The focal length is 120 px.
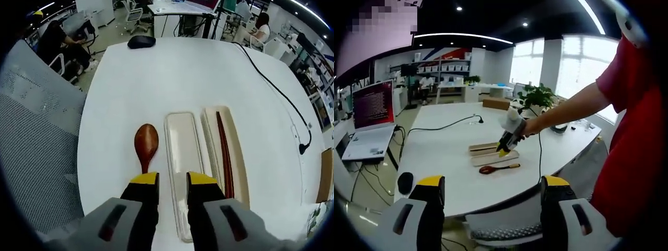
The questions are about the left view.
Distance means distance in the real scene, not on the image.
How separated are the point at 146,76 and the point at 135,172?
0.210 meters

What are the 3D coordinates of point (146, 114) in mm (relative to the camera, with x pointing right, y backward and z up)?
(-38, -213, 21)

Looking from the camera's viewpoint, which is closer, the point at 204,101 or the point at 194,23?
the point at 204,101

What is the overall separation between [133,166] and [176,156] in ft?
0.237

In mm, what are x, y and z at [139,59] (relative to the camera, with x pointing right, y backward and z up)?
(-83, -290, 191)

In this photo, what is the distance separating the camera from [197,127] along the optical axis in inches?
7.95

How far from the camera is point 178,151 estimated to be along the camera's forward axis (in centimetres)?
18.5

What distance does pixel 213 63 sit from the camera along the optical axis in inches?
11.33

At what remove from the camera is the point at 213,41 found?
0.363 meters

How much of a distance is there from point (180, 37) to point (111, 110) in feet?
1.285

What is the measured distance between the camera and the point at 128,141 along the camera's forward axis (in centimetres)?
19.1

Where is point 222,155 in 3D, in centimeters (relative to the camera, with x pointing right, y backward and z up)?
(9.4, -17.6, -5.2)

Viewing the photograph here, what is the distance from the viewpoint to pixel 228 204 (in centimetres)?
5.0

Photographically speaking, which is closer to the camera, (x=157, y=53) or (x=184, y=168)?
(x=184, y=168)

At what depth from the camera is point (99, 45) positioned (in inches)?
70.50

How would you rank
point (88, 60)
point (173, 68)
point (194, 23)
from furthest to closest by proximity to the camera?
point (194, 23), point (88, 60), point (173, 68)

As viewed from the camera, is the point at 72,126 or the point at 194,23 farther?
the point at 194,23

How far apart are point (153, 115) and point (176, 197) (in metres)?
0.149

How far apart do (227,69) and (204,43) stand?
16.8cm

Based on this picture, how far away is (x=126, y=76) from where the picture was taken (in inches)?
10.14

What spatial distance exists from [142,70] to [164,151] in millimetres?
210

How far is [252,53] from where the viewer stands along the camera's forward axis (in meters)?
0.362

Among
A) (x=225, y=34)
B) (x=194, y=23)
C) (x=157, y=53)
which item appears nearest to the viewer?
(x=157, y=53)
